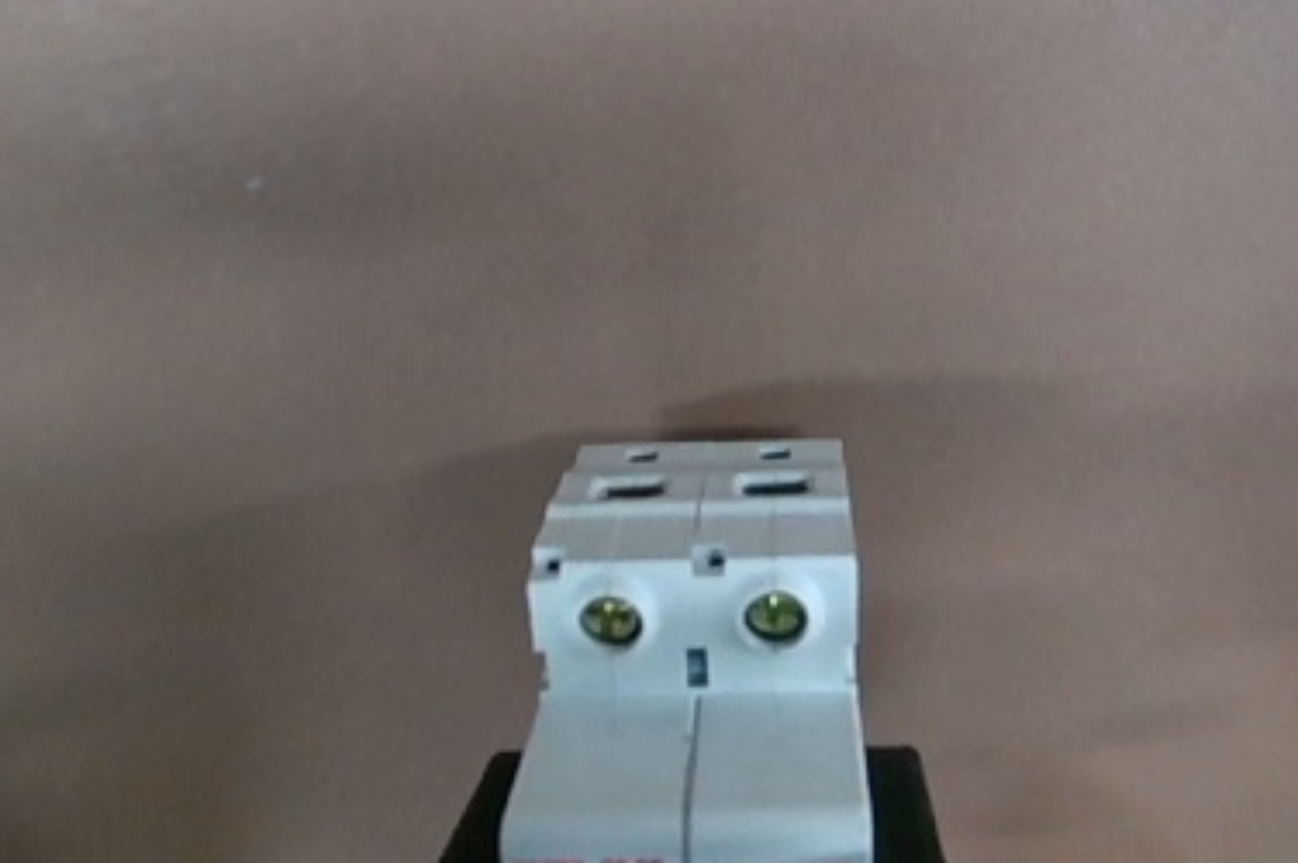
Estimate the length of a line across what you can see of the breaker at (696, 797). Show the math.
Actual size ≈ 3.6 cm
Edge pixels: (512, 797), (868, 797)
Size in the image = 868 − 512 = 356 px
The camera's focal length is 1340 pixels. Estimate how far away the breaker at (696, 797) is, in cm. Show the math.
Distance = focal length × actual size / size in the image = 1340 × 3.6 / 356 = 13.6 cm
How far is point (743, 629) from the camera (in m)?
0.15
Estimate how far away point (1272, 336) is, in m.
0.19
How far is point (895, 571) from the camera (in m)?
0.21
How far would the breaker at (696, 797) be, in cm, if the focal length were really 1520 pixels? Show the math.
Distance = focal length × actual size / size in the image = 1520 × 3.6 / 356 = 15.4 cm
